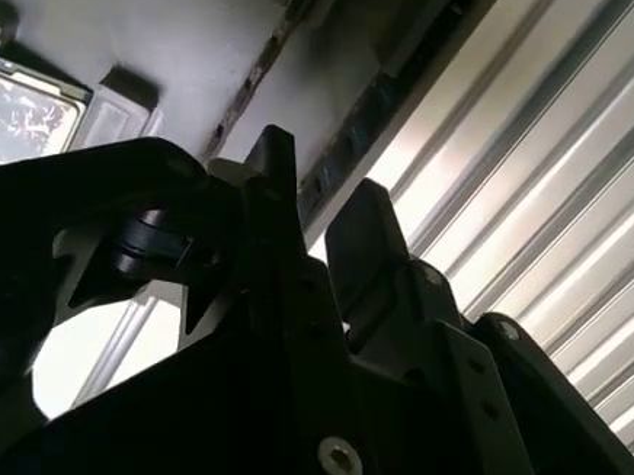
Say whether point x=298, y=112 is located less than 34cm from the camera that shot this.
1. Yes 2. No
1
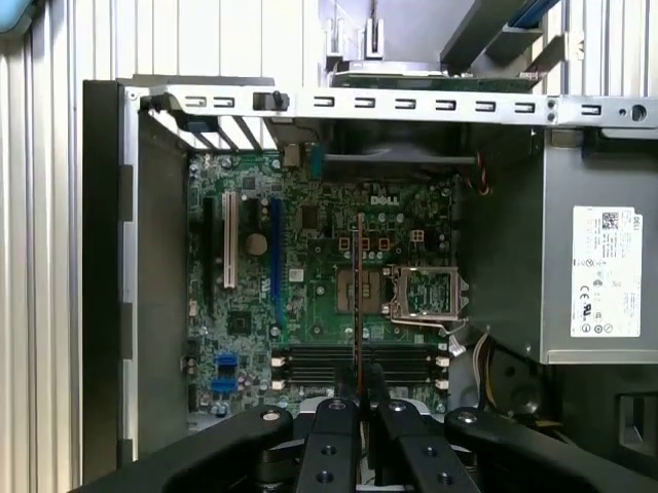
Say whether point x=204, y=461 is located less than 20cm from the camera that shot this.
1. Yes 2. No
1
